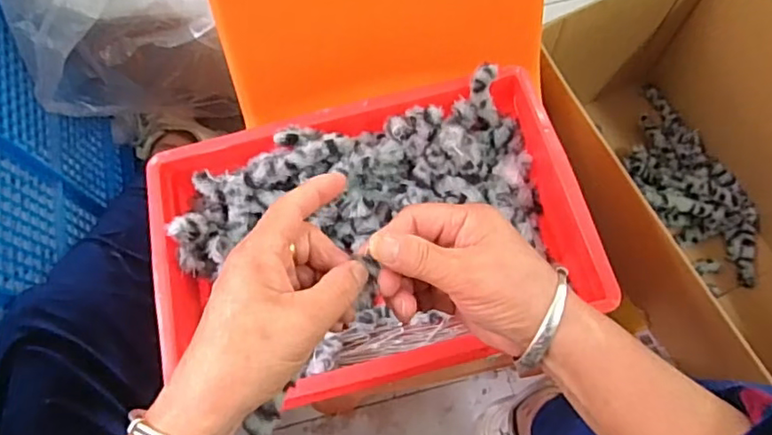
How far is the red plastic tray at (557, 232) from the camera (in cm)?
52.4
